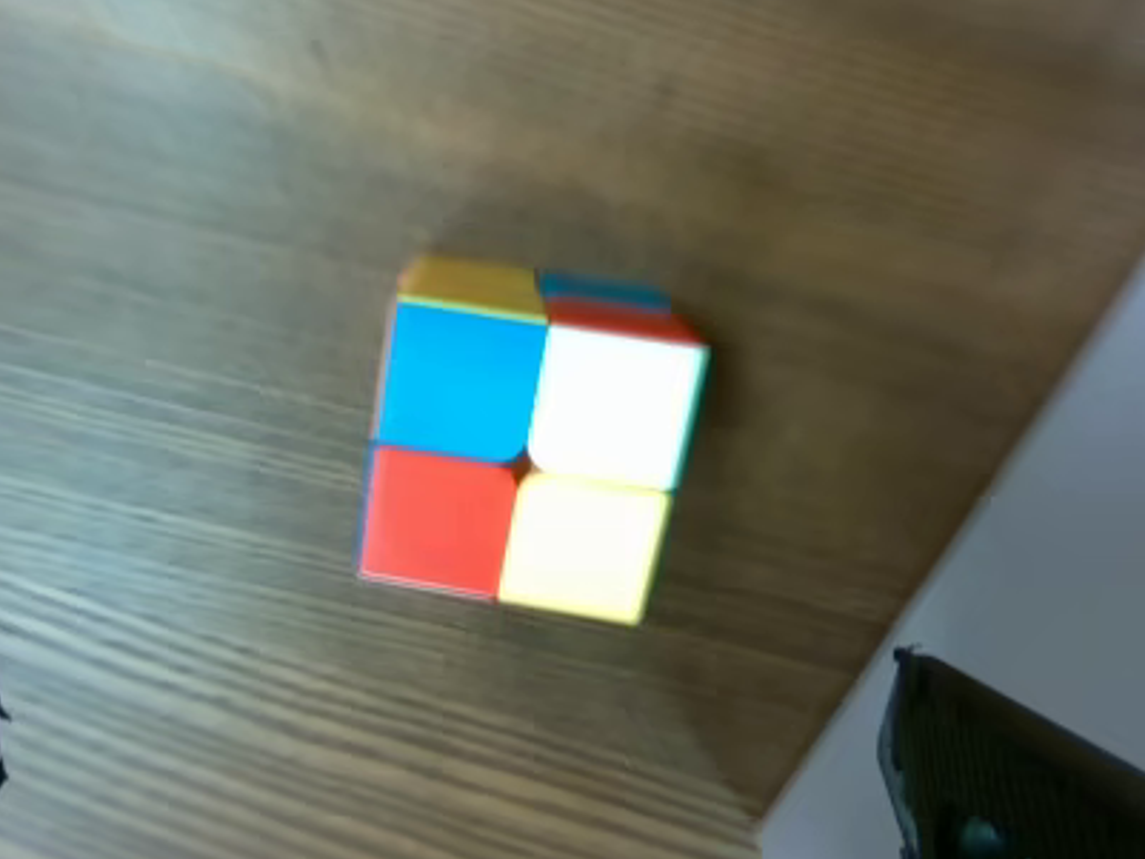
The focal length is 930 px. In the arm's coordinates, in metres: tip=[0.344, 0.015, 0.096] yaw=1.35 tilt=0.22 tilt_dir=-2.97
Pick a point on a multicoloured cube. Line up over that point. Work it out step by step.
Multicoloured cube: at (541, 372)
Where the gripper would land: (469, 487)
Error right in the image: about 0.011 m
Error up in the image: about 0.020 m
Image right, in the arm's axes = (cos(yaw), sin(yaw)) = (cos(1.35), sin(1.35)) = (0.219, 0.976)
Image up, in the arm's axes = (-sin(yaw), cos(yaw)) = (-0.976, 0.219)
Move = error right * image right + error up * image up = 0.011 * (0.219, 0.976) + 0.020 * (-0.976, 0.219) = (-0.017, 0.015) m
Goal = tip + move = (0.344, 0.015) + (-0.017, 0.015) = (0.327, 0.030) m
Length of the move = sqrt((-0.017)^2 + 0.015^2) = 0.023 m
Lined up before moving (within 0.02 m)? 0.023 >= 0.02, so no
